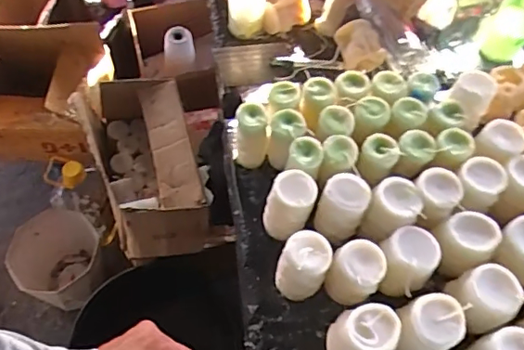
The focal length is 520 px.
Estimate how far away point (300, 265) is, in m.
0.659
